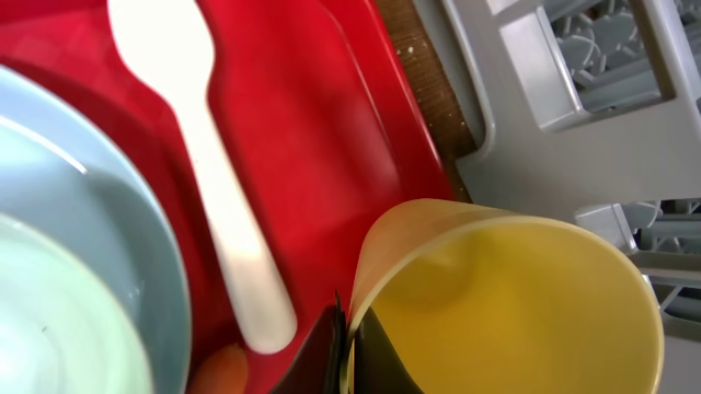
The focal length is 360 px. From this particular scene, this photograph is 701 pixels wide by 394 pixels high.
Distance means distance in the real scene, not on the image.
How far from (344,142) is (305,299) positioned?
0.073m

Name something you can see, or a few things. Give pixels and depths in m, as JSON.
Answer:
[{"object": "white plastic spoon", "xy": [220, 197], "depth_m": 0.134}, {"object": "pale green bowl", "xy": [49, 319], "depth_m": 0.118}]

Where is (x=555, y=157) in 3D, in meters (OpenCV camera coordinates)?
(0.085, -0.017, 0.147)

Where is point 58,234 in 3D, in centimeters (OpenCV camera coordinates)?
(-10.0, 1.2, 12.0)

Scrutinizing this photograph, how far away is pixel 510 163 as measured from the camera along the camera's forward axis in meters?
0.167

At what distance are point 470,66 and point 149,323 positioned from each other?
0.166 meters

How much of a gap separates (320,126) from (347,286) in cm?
7.4

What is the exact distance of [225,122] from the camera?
0.146 m

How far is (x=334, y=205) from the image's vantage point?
163 millimetres

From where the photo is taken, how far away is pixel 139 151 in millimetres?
133

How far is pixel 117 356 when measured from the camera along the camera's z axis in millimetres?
124

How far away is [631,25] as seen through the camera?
21.8 centimetres

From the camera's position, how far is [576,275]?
106mm

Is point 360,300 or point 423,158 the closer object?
point 360,300

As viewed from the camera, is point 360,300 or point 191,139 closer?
point 360,300

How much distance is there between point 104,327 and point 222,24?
12.5 cm

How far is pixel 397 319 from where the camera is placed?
14.0cm

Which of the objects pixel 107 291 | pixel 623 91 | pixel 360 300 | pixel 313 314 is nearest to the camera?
pixel 360 300
